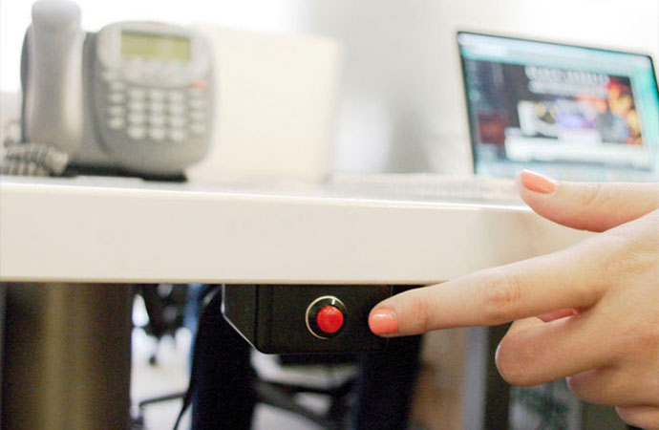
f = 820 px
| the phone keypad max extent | 0.100 m. |
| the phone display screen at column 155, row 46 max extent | 0.068 m. |
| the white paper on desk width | 0.179 m. |
